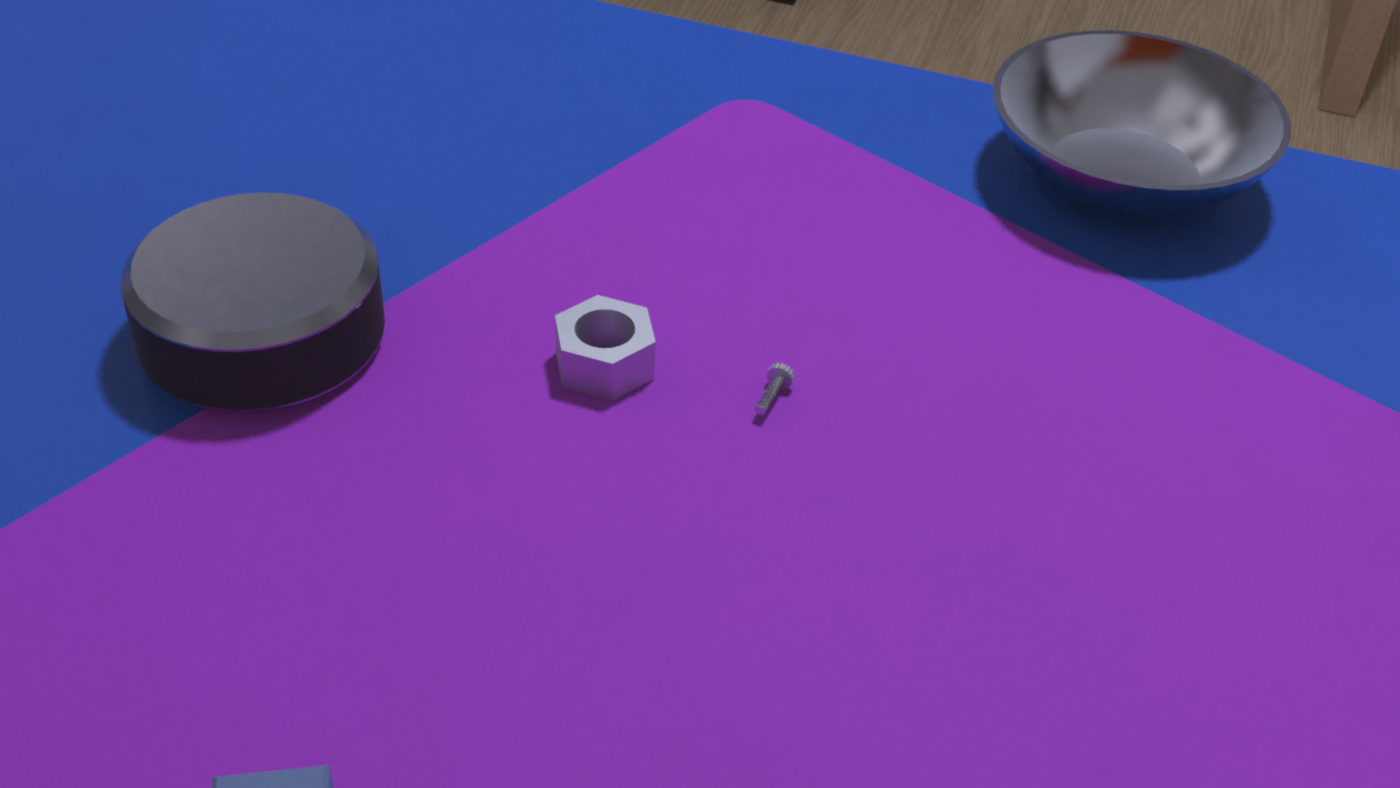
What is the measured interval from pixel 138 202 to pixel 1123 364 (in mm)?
376

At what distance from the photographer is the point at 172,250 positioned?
0.56 m

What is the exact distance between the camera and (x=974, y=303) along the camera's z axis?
612mm

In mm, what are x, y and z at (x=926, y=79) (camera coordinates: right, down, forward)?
(100, -139, 729)

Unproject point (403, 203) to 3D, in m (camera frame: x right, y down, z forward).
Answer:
(-0.116, -0.074, 0.645)

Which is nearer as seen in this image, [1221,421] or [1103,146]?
[1221,421]

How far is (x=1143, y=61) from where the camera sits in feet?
2.29

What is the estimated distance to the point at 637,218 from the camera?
643 mm

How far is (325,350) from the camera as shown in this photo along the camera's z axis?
54.5 centimetres

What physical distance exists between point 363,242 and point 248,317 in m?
0.05

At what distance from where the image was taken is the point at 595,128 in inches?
27.14

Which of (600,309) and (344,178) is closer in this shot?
(600,309)

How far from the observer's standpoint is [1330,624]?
50.2 cm

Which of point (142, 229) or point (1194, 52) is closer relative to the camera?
point (142, 229)

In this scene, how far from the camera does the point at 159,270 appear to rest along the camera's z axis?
551 mm

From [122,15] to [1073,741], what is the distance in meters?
0.53

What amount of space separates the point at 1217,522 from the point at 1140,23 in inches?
74.08
